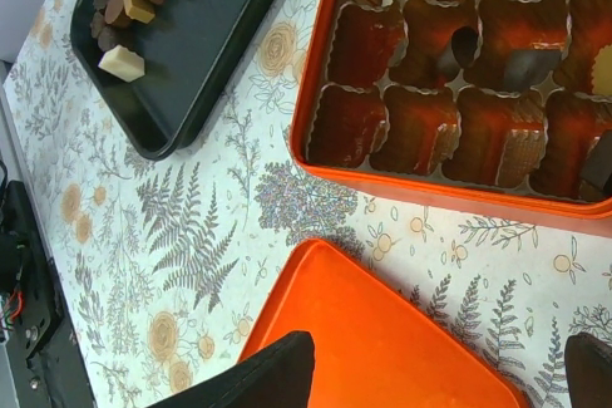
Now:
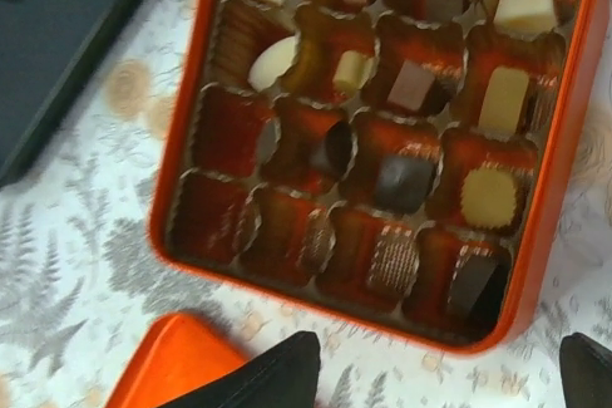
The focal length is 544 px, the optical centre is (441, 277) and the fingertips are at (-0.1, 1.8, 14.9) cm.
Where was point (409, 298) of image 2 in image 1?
[538, 171]
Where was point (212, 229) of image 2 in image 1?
[347, 151]
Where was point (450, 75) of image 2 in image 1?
out of view
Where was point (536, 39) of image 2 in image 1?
out of view
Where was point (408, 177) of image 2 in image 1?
[535, 66]
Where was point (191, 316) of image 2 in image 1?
[327, 243]
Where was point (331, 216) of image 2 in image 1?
[459, 111]
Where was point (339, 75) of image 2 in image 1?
out of view
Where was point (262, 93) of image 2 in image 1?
[393, 5]
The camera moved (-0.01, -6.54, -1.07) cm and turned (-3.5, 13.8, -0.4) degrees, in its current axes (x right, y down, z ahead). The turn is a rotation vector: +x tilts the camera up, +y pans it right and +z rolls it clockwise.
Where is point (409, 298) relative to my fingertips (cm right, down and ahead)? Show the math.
In image 1: (538, 171)
Lens distortion: small
Without the rotation = (538, 171) rotated by (3.5, -13.8, 0.4) degrees = (407, 138)
Disparity in y = 138 - 298 = -160 px
Pixels from centre = 138 - 277 = -139 px
Depth = (focal length · move down - pixels from centre · move ahead) / disparity = (544 · (-6.54) - (-139) · (-1.07)) / (-160) = (-3557.76 - 148.73) / (-160) = -3706.49 / (-160) = 23.2 cm
Right of the camera = (x - centre x) · depth / focal length = (409 - 441) · 23.2 / 544 = -1.4 cm
Down from the camera = (y - centre y) · depth / focal length = (298 - 277) · 23.2 / 544 = 0.9 cm
Offset = (right, down, depth) - fingertips = (-1.4, 0.9, 23.2) - (-0.1, 1.8, 14.9) = (-1.3, -0.9, 8.3) cm
Between the fingers? no
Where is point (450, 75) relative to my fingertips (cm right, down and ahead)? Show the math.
In image 1: out of view, so can't triangulate
Depth by eye ≈ 25.4 cm
Right of the camera = (x - centre x) · depth / focal length = (450 - 441) · 25.4 / 544 = 0.4 cm
Down from the camera = (y - centre y) · depth / focal length = (75 - 277) · 25.4 / 544 = -9.4 cm
Offset = (right, down, depth) - fingertips = (0.4, -9.4, 25.4) - (-0.1, 1.8, 14.9) = (0.5, -11.2, 10.5) cm
Between the fingers? no
